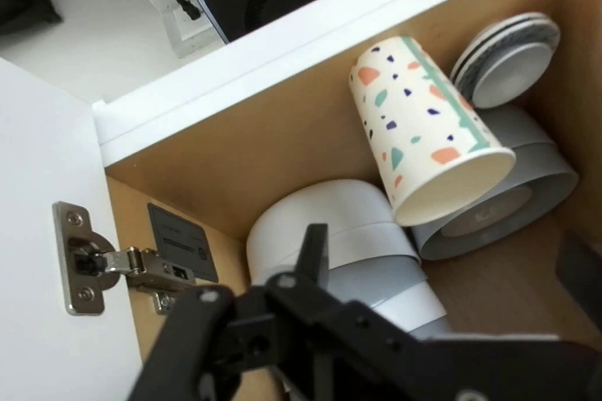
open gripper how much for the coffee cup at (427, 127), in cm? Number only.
7.0
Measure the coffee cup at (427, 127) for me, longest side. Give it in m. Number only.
0.127
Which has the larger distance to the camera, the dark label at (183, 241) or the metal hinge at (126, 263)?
dark label
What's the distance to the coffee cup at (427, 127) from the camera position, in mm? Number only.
255
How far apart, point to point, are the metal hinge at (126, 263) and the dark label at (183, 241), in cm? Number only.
10.6
